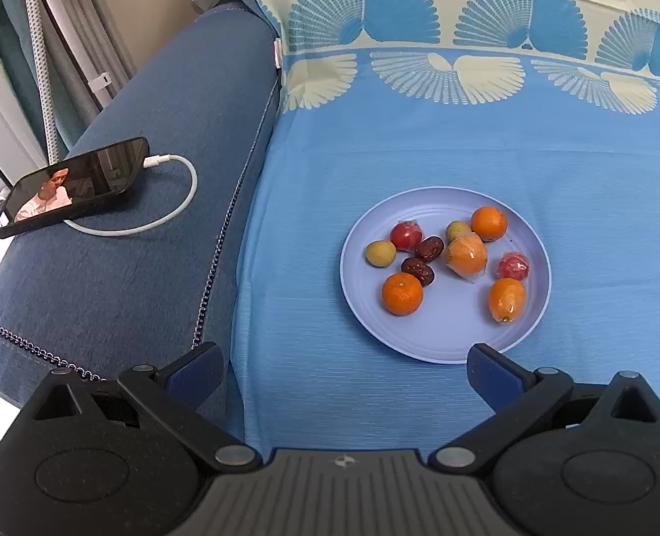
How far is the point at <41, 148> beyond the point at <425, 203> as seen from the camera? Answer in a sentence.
The point at <41, 148> is farther by 30.5 cm.

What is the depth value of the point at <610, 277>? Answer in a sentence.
It's 31.0 cm away.

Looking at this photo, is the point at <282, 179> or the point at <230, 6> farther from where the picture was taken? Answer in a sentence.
The point at <230, 6> sits farther back.

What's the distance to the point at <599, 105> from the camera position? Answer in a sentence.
The camera is 46.2 cm from the point at <599, 105>.

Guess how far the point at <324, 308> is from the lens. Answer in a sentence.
I'd estimate 35.0 cm.

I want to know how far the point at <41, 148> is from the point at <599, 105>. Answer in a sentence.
It's about 119.7 cm.

